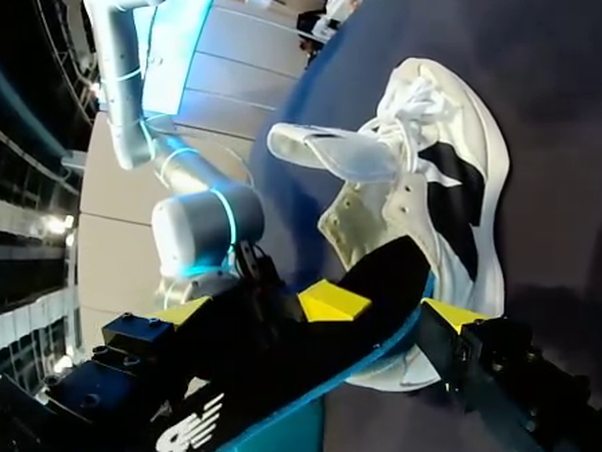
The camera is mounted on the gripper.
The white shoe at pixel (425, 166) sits 17.8 centimeters from the camera.
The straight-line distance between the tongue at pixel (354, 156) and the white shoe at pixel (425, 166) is 5.7 centimeters.
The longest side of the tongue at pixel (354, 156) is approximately 8.3 centimeters.
